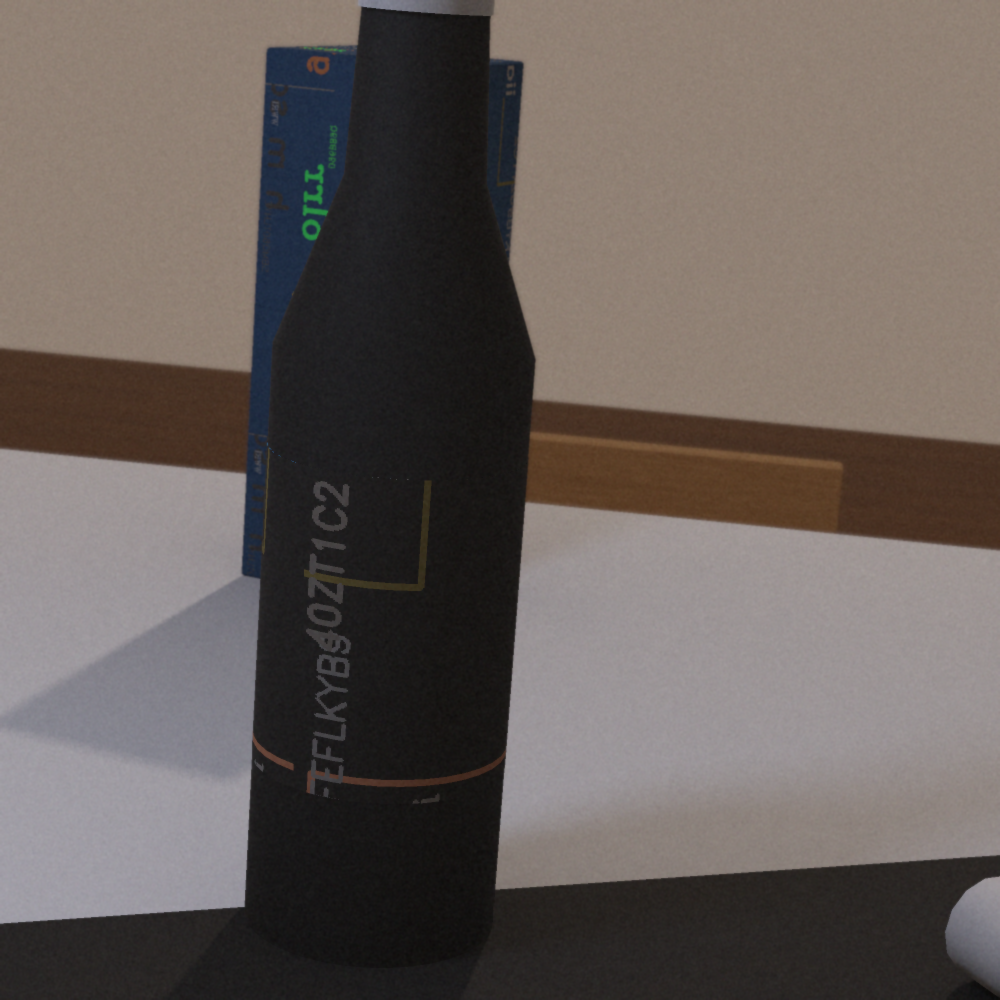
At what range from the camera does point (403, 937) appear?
531 mm

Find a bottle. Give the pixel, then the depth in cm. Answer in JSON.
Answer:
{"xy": [393, 525], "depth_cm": 50.7}

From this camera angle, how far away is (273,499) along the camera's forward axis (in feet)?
1.715

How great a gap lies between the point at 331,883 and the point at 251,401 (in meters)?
0.336

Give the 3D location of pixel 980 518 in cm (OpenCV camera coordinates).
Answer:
(89.5, 3.4, 432.8)

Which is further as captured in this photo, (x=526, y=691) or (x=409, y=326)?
(x=526, y=691)

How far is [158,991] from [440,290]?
16.6cm

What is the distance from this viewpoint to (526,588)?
0.864 m

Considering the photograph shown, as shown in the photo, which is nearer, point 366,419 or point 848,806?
point 366,419

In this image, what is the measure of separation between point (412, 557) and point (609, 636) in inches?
12.18

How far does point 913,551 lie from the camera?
961 mm

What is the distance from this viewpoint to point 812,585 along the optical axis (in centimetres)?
89.7

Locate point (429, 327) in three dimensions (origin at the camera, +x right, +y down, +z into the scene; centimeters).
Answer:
(-1.5, -3.7, 50.1)

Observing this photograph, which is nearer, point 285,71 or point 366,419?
point 366,419

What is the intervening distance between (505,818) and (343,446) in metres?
0.168

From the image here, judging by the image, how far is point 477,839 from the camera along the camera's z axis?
1.764ft

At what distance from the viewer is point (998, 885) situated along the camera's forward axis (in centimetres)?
54.0

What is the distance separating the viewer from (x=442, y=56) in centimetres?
49.9
